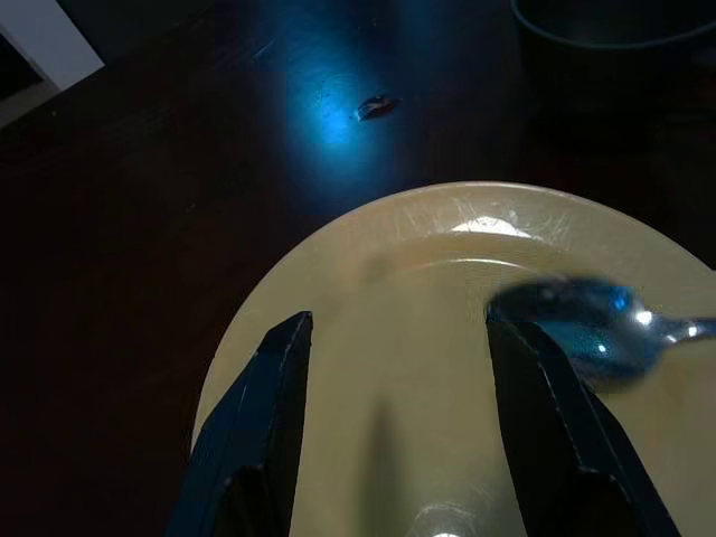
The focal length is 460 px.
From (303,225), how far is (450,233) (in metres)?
0.077

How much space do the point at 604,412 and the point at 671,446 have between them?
0.095 meters

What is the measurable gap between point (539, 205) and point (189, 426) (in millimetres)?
173

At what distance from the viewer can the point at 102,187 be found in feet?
1.016

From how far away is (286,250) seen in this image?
231 mm

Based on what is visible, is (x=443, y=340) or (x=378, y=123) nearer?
(x=443, y=340)

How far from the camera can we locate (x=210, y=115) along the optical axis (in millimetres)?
330

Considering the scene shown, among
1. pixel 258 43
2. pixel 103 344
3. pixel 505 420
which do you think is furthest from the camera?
pixel 258 43

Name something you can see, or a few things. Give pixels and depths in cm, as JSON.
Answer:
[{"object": "plate", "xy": [402, 379], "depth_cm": 17.7}]

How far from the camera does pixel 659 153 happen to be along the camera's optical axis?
0.211 m

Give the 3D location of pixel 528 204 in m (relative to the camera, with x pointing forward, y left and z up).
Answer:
(0.200, -0.073, 0.027)

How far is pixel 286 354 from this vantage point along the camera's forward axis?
0.085 m

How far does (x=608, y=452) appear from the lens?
6.7cm

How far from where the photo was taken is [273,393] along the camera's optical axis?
0.075 meters

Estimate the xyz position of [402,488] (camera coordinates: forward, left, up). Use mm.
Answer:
(153, -14, -74)

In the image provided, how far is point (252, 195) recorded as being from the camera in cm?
26.6

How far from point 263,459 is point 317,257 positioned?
0.149 m

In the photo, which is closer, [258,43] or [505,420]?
[505,420]
